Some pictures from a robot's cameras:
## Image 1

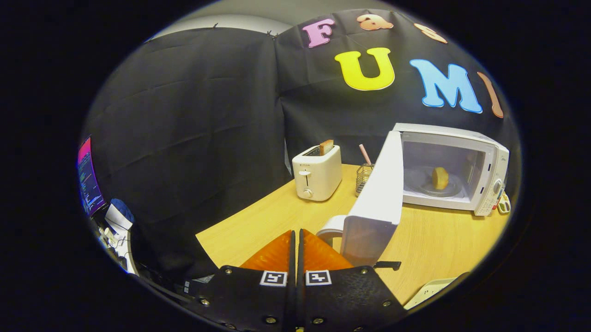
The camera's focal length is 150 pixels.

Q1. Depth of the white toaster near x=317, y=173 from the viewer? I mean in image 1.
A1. Approx. 0.456 metres

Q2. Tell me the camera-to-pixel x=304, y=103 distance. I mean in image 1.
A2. Approx. 0.865 metres

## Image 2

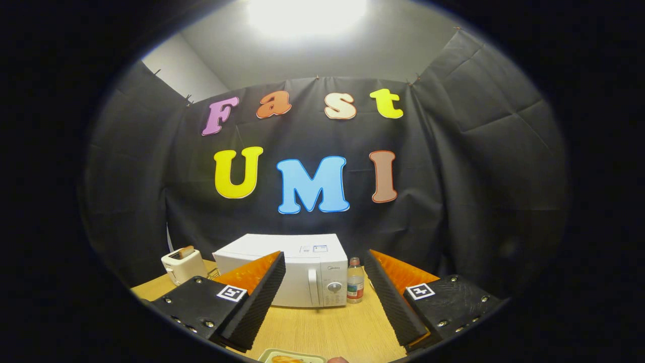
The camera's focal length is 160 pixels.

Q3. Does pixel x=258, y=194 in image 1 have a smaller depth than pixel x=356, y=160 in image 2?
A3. No

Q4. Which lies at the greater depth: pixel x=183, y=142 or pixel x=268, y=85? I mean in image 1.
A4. Pixel x=268, y=85

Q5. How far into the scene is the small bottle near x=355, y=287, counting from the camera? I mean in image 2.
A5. Approx. 0.407 metres

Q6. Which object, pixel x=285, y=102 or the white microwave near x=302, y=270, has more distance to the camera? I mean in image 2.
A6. Pixel x=285, y=102

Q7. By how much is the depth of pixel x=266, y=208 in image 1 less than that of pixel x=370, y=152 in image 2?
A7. 0.322 metres

